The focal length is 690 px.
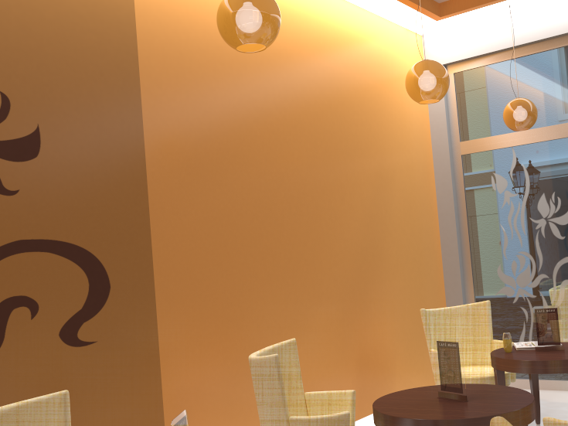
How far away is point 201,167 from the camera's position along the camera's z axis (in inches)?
185

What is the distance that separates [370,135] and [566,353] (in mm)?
2701

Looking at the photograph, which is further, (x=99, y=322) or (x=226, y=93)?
(x=226, y=93)

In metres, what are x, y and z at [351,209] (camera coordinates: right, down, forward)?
(0.60, -0.03, 6.09)

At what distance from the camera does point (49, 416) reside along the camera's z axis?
10.0 ft

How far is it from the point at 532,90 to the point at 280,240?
3.35 meters

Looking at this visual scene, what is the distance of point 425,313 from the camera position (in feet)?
18.7

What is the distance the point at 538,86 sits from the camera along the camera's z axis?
6834 mm

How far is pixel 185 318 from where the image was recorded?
443 centimetres

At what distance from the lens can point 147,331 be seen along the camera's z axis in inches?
165

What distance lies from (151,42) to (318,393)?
2468 mm

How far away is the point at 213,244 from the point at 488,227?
3.60 m

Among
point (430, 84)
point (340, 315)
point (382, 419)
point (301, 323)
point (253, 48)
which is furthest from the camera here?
point (340, 315)

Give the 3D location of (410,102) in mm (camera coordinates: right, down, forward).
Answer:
(1339, -1166, 7198)

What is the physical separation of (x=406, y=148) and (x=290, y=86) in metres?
1.92

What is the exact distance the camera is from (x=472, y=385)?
402 cm

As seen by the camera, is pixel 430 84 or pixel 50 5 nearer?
pixel 50 5

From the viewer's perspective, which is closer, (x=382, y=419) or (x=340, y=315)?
(x=382, y=419)

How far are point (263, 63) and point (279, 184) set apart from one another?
94 centimetres

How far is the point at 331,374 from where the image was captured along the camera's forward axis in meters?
5.60

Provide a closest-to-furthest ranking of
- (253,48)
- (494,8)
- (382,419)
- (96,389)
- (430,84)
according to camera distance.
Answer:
(253,48) < (382,419) < (96,389) < (430,84) < (494,8)

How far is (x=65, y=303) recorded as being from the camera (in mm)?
3782

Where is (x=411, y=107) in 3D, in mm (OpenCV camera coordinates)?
(1347, -1109, 7197)
